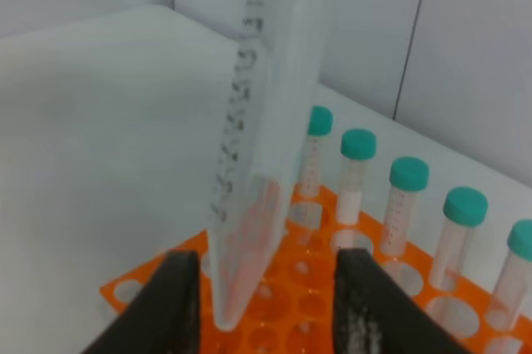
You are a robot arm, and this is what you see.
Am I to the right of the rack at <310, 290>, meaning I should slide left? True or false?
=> false
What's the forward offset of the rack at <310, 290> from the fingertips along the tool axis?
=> 7.0 inches
